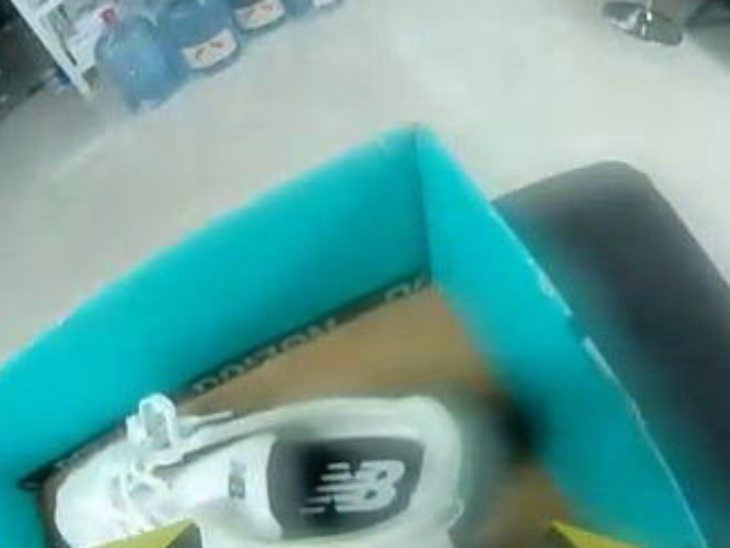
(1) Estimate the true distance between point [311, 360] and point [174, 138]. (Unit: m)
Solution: Approximately 1.654 m.
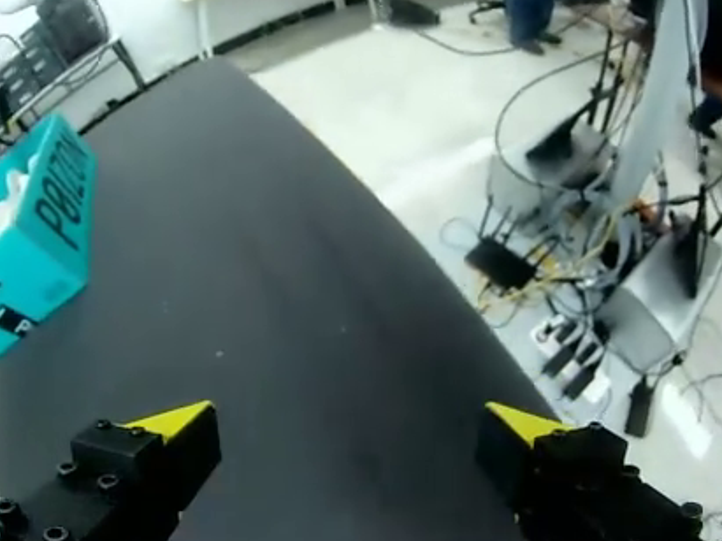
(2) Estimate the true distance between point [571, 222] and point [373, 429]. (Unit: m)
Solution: Approximately 1.019 m.
